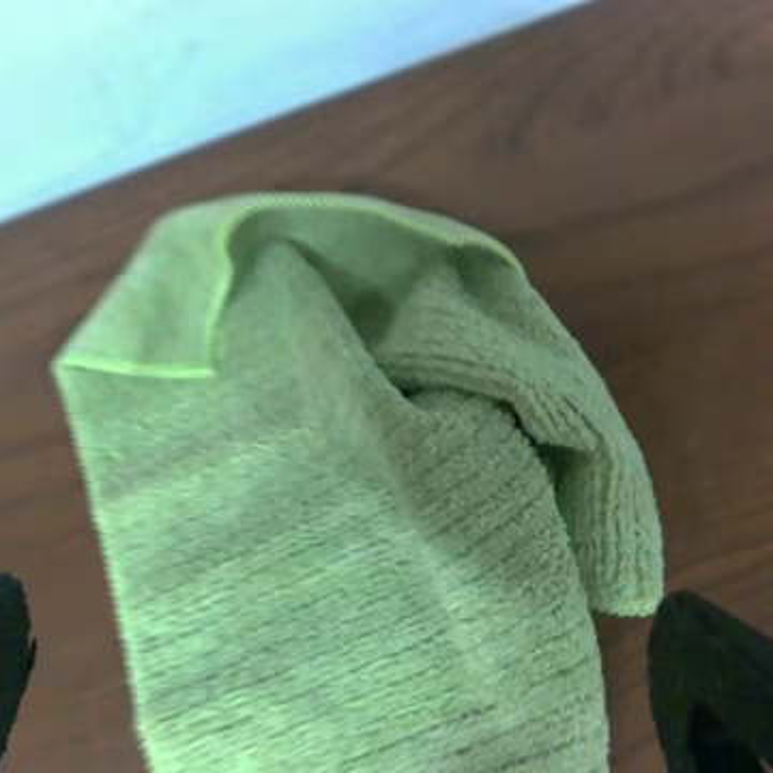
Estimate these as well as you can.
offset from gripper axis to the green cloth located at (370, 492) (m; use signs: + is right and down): [0.010, 0.050]
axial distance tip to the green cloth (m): 0.111
